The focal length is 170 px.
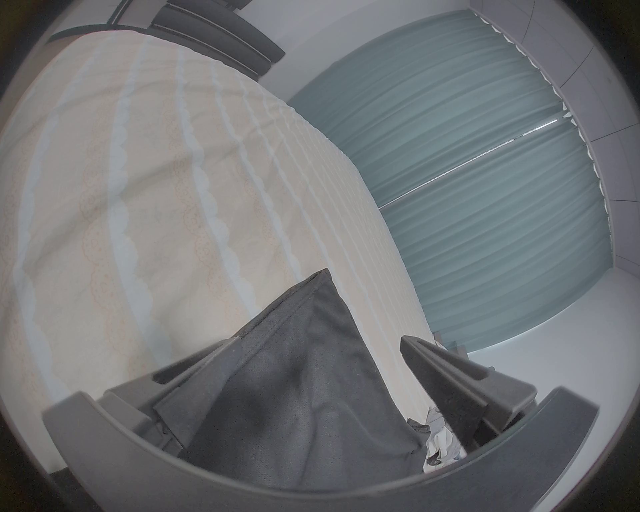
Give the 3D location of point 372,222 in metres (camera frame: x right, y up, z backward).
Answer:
(0.235, 0.148, -0.737)

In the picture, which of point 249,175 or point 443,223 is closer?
point 249,175

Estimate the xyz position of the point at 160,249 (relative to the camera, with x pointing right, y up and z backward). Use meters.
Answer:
(-0.108, 0.004, -0.092)

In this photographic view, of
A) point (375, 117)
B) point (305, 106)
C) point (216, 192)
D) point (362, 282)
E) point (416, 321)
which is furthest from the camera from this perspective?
point (305, 106)

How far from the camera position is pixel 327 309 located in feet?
0.678

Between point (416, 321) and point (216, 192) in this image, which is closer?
point (216, 192)

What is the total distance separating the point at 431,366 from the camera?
0.201 feet

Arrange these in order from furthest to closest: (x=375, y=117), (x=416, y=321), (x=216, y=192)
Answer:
(x=375, y=117) > (x=416, y=321) > (x=216, y=192)

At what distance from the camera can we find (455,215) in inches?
45.97

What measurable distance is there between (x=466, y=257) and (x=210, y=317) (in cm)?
169.0

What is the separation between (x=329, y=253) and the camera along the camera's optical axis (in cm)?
28.4

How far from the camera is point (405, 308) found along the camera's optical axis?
2.006 feet

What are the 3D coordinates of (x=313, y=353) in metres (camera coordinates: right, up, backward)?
(-0.006, -0.096, -0.157)

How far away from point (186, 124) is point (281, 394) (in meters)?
0.284

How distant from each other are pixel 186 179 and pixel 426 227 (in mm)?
1564

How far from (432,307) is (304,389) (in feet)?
5.500

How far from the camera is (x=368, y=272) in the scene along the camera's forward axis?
40.5cm

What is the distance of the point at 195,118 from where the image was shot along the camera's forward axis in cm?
14.6

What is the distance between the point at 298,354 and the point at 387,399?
219 millimetres

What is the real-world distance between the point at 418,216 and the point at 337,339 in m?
1.445

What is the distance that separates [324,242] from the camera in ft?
0.933

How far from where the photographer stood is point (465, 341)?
1.290 m

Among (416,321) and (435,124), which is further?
(435,124)
